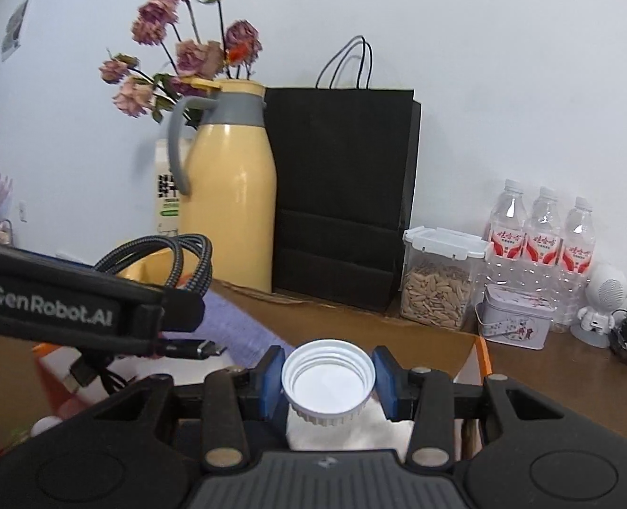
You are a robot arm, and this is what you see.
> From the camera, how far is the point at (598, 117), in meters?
Roughly 0.417 meters from the viewpoint.
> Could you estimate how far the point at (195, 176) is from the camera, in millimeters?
About 428 millimeters from the camera.
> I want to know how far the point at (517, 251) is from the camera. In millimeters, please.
Roughly 483 millimeters.
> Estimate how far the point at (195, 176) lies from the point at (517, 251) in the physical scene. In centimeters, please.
Around 48.0 centimeters, point to point.
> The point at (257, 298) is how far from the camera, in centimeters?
38.3 centimeters from the camera.
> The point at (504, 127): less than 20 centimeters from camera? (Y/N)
N
